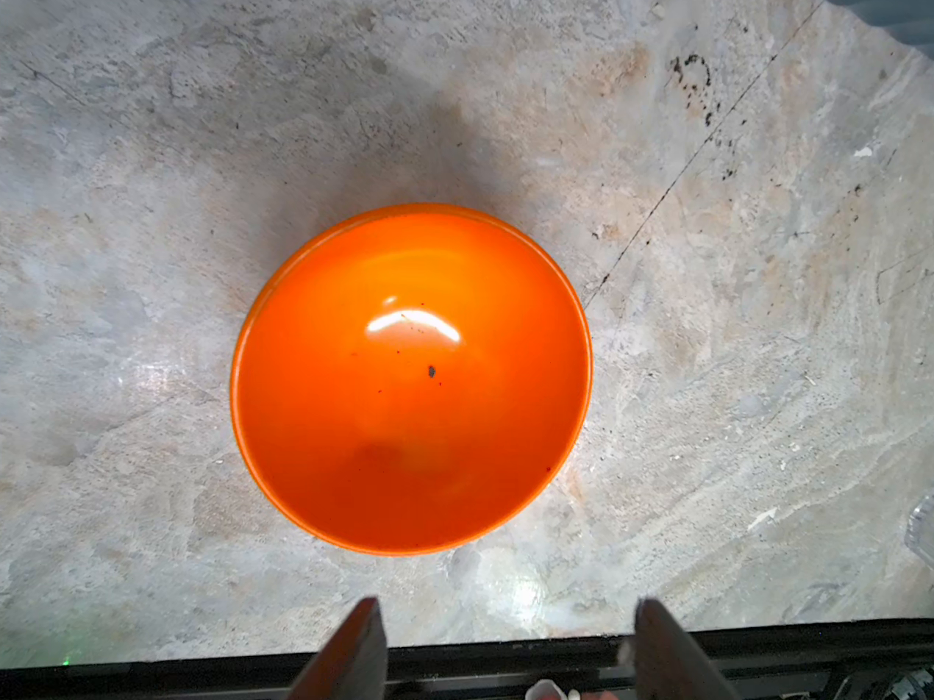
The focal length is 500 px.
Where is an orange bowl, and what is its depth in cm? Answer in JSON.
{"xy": [412, 379], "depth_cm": 20.5}
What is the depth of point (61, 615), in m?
0.200
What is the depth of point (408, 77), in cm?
17.7
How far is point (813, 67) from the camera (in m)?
0.223
